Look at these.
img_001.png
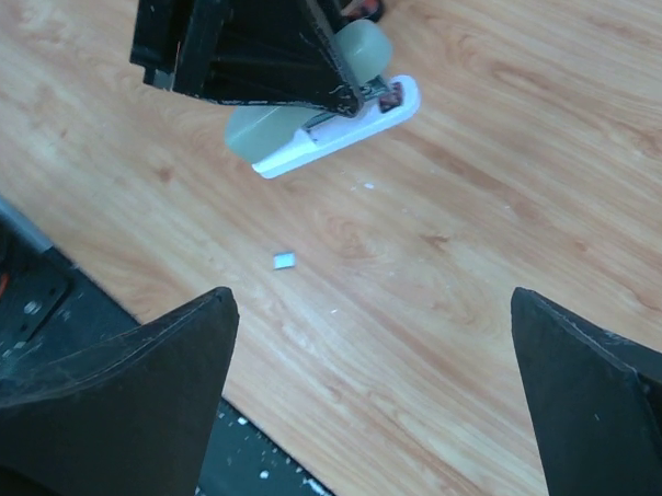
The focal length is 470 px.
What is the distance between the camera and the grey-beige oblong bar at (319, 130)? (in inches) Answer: about 9.8 inches
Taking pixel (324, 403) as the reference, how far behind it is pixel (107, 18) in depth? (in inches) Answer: about 6.0 inches
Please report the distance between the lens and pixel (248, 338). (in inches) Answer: about 15.7 inches
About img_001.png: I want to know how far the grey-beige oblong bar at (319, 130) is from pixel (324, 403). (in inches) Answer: about 8.7 inches
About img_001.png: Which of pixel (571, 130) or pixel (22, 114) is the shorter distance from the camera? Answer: pixel (571, 130)
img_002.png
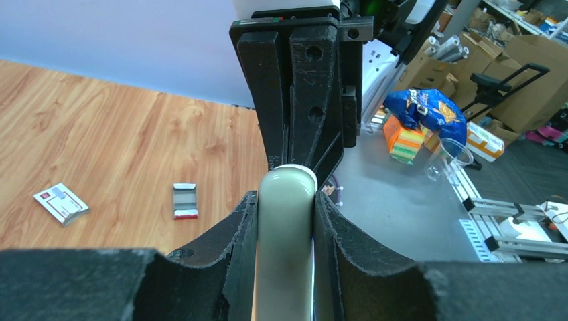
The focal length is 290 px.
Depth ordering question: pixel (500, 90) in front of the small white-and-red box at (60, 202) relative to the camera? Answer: no
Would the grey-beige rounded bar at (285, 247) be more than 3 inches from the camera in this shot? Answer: yes
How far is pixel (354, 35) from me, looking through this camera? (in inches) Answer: about 6.1 inches
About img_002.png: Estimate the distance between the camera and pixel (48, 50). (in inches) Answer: about 25.4 inches
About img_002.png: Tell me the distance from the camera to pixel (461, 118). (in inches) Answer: about 30.9 inches
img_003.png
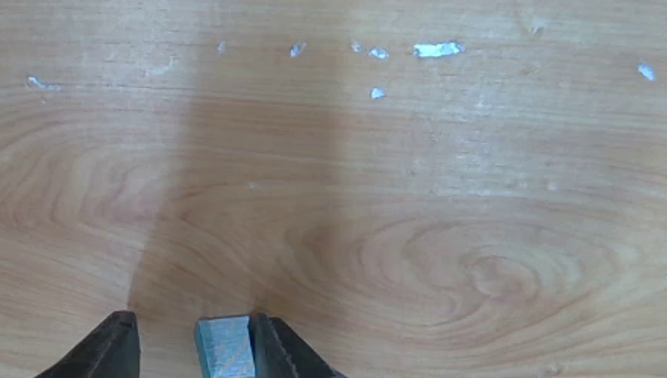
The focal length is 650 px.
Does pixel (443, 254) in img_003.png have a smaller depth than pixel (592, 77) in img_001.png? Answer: yes
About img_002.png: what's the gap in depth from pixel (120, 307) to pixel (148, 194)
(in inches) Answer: about 18.3 inches
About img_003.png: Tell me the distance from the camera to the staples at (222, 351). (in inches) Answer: about 5.8 inches
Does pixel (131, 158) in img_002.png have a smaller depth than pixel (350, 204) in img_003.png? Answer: no
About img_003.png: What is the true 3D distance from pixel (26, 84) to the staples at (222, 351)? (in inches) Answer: about 2.9 inches
